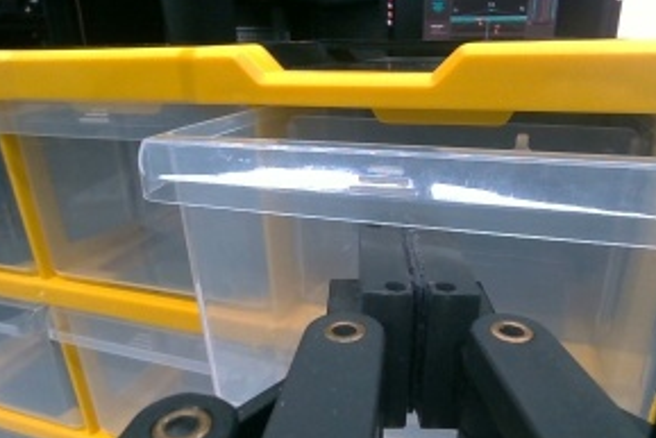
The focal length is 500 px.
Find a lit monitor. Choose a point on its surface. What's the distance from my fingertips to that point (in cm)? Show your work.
Where the fingertips would meet: at (399, 271), depth ≈ 11.2 cm
Lit monitor: at (493, 5), depth ≈ 140.4 cm
Forward = object depth - fingertip depth = 140.4 - 11.2 = 129.2 cm
Right of the fingertips ≈ 37.3 cm
Down from the fingertips ≈ -68.3 cm
Distance = √(forward² + right² + down²) = √(129.2² + 37.3² + (-68.3)²) = 150.8 cm
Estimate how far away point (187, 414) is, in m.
0.061
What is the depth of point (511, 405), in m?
0.061
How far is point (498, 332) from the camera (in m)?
0.075
